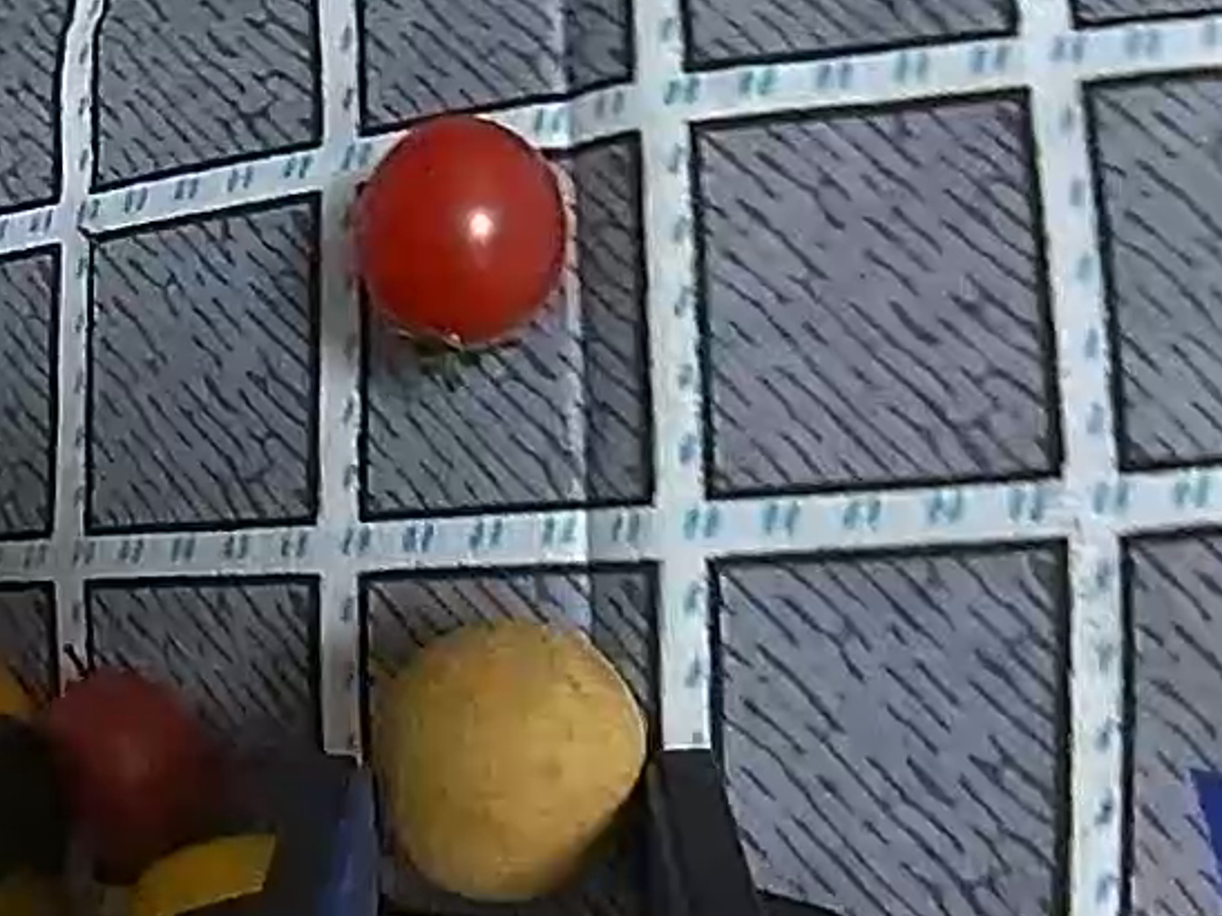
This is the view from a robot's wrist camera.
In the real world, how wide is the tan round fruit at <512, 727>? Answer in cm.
~2.3 cm.
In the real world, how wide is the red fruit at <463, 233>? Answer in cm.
~2.0 cm.
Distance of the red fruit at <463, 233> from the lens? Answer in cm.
~12.8 cm.
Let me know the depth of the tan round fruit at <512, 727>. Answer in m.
~0.116 m.
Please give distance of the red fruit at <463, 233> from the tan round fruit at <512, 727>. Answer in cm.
~4.6 cm.
